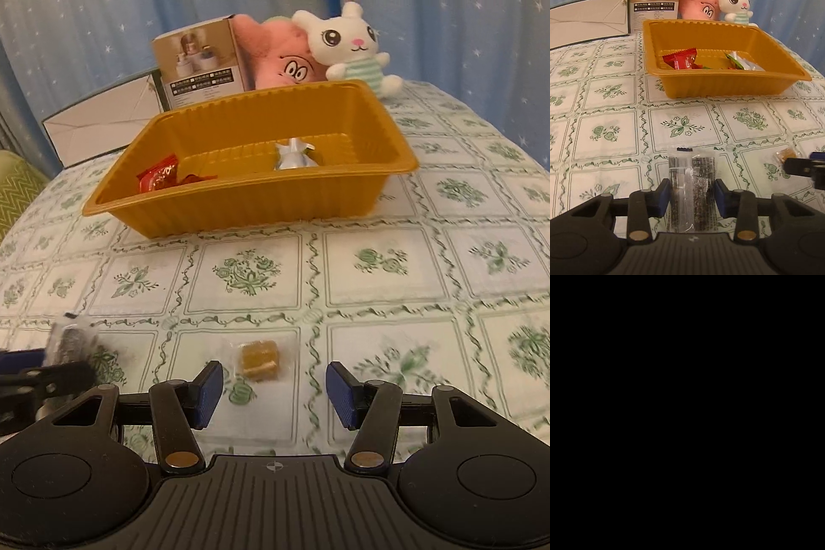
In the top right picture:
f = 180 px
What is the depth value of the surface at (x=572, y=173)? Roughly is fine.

Around 17 centimeters

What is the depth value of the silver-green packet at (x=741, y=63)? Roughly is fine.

Around 31 centimeters

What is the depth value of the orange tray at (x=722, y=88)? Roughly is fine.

Around 26 centimeters

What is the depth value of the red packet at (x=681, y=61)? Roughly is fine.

Around 24 centimeters

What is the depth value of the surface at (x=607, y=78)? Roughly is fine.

Around 29 centimeters

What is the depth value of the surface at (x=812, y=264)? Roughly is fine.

Around 4 centimeters

